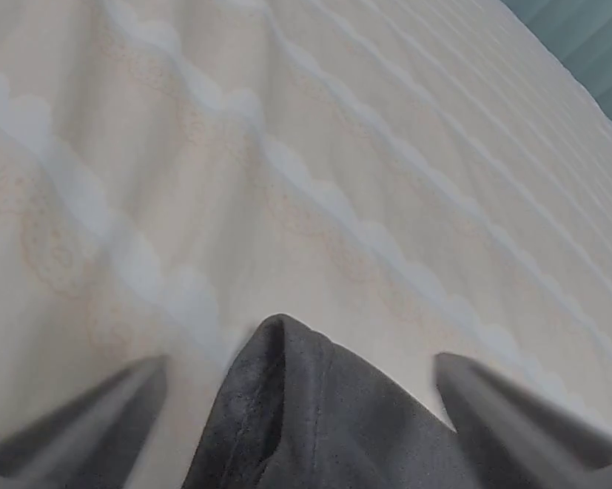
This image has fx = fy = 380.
the depth at the surface at (89, 251)?
0.097 m
In terms of distance from the camera, does the surface at (502, 92) exceed the surface at (51, 73)? (yes/no)
yes
What's the distance from my viewpoint to the surface at (597, 336)?
0.256 m
